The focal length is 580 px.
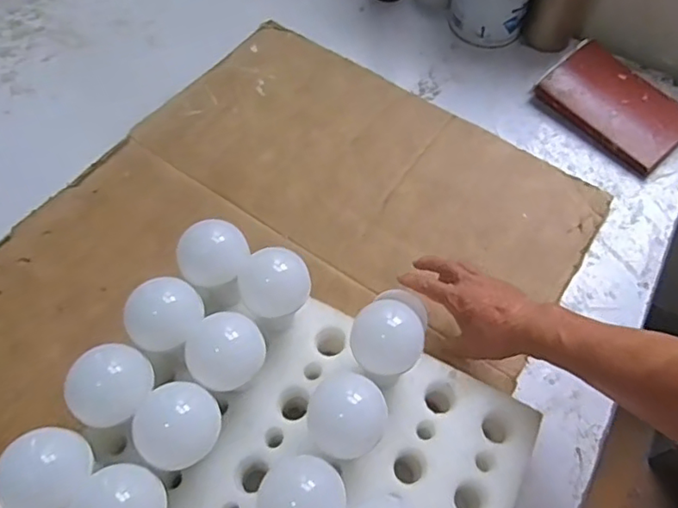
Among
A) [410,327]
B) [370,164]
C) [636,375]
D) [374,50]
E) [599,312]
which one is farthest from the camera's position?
[374,50]

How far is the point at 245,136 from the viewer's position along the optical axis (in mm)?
824

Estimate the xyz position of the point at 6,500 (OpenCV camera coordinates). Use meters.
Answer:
(-0.238, 0.177, 0.452)

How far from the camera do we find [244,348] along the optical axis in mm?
513

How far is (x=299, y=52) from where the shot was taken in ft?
2.989

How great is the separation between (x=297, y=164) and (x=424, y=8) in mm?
389

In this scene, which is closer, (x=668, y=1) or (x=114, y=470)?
(x=114, y=470)

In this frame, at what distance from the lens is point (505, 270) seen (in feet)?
2.322

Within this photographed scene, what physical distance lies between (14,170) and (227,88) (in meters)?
0.306

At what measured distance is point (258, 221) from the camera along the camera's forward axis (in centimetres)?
74.9

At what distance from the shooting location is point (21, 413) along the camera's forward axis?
25.69 inches

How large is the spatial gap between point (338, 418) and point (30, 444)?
235 millimetres

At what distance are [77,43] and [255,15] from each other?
0.925ft

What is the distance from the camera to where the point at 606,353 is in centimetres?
45.9

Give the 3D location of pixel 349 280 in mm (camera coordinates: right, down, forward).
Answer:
(14, 31, 705)

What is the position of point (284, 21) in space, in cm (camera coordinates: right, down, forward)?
(-9.1, -39.5, 96.3)

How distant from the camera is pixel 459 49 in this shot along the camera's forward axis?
0.907 metres

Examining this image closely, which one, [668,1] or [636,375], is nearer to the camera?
[636,375]

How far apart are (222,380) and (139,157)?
1.383 feet

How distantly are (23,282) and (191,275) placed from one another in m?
0.288

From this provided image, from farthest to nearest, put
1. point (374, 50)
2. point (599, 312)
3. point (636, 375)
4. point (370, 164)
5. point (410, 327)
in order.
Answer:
point (374, 50)
point (370, 164)
point (599, 312)
point (410, 327)
point (636, 375)

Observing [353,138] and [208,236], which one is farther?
[353,138]

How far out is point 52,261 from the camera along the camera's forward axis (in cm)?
72.9
